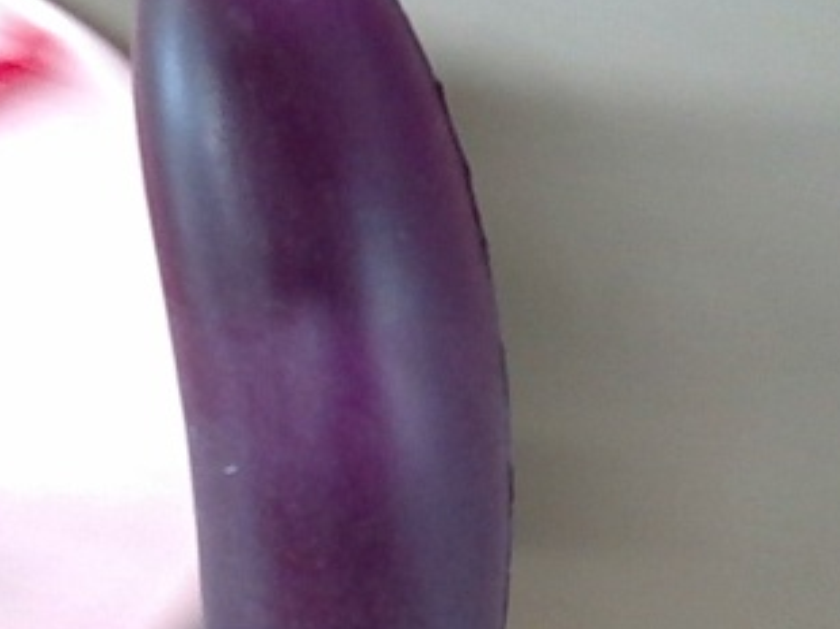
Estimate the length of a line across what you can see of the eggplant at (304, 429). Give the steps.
Actual size ≈ 3.5 cm
Edge pixels: (188, 439), (504, 413)
Apparent size = √((504 − 188)² + (439 − 413)²) = 317 px
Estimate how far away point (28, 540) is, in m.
0.282
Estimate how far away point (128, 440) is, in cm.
27.1
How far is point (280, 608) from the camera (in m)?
0.112
